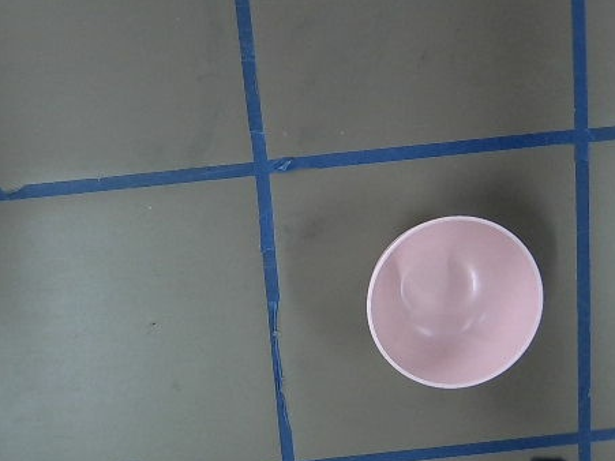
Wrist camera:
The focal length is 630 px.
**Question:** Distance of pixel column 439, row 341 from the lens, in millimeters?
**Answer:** I'd estimate 475 millimeters.

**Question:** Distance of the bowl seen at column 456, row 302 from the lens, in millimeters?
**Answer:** I'd estimate 480 millimeters.

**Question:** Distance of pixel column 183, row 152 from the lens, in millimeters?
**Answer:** I'd estimate 457 millimeters.

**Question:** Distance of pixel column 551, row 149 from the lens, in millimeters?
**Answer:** I'd estimate 473 millimeters.

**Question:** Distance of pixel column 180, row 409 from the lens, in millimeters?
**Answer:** I'd estimate 485 millimeters.

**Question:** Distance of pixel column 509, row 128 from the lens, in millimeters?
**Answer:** I'd estimate 469 millimeters.

